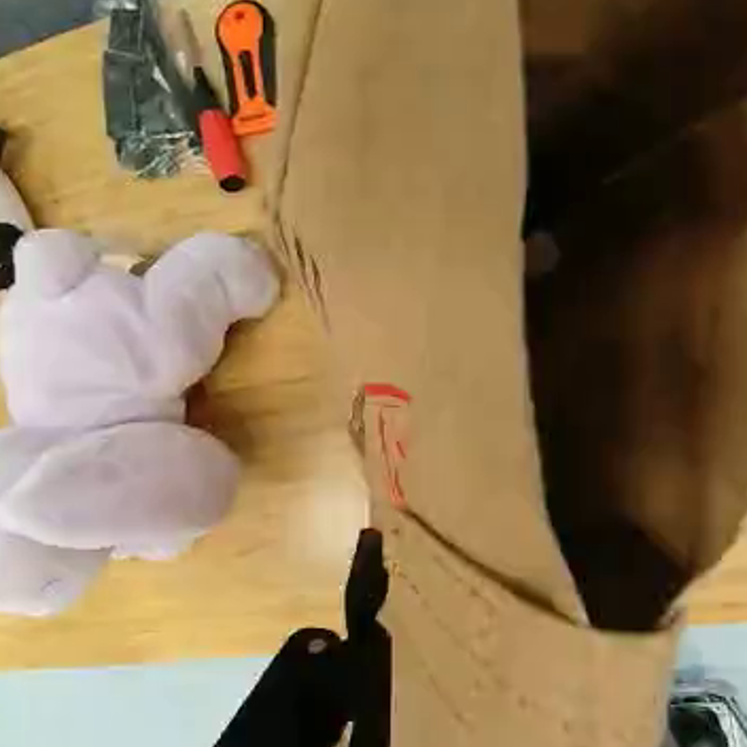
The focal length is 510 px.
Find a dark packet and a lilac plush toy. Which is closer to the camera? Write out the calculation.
Dark packet: pixel (145, 90), depth ≈ 43.2 cm
Lilac plush toy: pixel (100, 410), depth ≈ 34.8 cm
Depths: 34.8 < 43.2
Answer: lilac plush toy
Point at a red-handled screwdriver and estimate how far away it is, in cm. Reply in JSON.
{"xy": [219, 136], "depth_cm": 41.7}
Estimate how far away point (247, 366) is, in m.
0.454
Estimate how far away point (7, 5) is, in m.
0.454
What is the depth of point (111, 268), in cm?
36.7
